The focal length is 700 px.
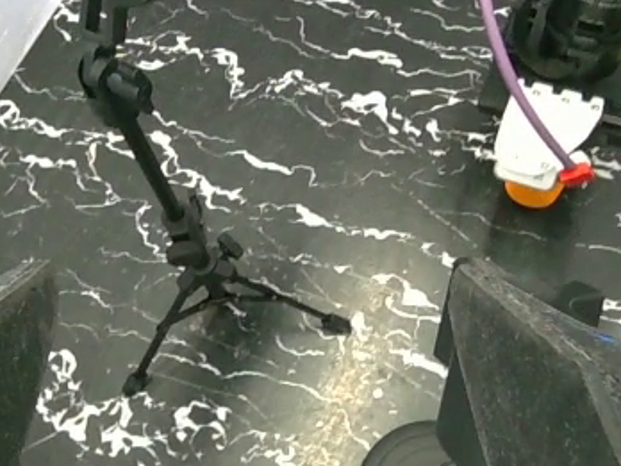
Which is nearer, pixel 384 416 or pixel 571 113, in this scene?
pixel 571 113

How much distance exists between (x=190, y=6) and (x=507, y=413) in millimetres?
663

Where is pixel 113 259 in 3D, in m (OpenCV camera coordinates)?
(-0.170, 0.023, 0.593)

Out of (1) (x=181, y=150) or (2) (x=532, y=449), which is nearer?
(2) (x=532, y=449)

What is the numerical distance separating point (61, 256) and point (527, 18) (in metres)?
0.42

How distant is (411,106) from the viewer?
0.64m

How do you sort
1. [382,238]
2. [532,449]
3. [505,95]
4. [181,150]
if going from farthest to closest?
[181,150], [382,238], [505,95], [532,449]

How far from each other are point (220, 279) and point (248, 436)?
0.12 meters

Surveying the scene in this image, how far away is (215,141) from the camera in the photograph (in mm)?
635

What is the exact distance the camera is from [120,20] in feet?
0.91

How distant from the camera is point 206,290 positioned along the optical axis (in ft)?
1.88

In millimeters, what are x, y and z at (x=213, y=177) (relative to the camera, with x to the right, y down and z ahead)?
(-87, -50, 620)

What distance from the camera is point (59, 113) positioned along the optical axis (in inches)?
26.07

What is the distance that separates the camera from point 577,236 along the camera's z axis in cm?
57.4

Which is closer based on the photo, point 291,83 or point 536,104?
point 536,104

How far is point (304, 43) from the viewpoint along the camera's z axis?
675mm

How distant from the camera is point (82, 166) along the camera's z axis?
63.5cm

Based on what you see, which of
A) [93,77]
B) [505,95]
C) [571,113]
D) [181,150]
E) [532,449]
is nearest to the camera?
[532,449]

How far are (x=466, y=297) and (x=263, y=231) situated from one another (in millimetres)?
456

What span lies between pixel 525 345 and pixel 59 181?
1.917 feet

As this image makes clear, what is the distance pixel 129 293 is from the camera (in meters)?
0.58

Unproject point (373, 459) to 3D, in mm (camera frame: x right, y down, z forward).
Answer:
(44, 161, 510)

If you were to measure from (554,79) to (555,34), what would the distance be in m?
0.04
